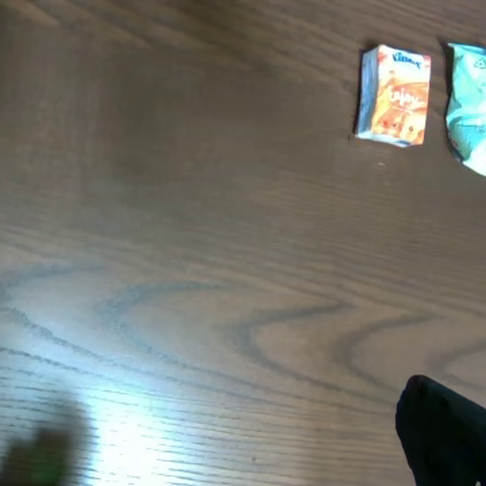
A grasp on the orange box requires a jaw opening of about 5.1 centimetres.
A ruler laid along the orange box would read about 7.4 centimetres.
